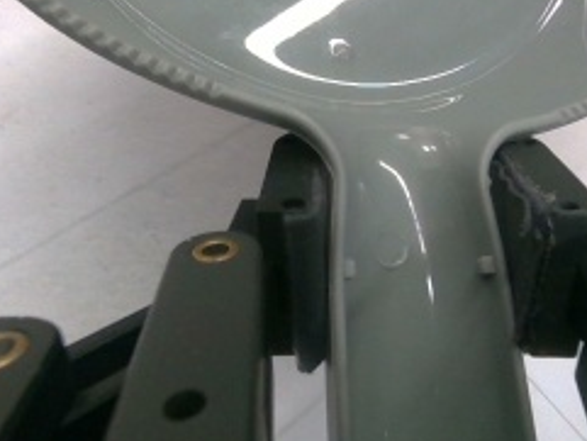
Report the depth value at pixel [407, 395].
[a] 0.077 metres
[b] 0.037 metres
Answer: a
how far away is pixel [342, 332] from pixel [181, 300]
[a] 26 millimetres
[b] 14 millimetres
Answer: a
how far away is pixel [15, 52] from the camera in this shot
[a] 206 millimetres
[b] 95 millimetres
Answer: a
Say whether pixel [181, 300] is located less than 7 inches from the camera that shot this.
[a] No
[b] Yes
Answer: b
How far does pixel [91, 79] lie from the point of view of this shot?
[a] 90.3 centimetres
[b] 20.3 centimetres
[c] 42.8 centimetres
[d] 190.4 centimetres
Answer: b
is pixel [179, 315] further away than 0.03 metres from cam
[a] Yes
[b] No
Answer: a
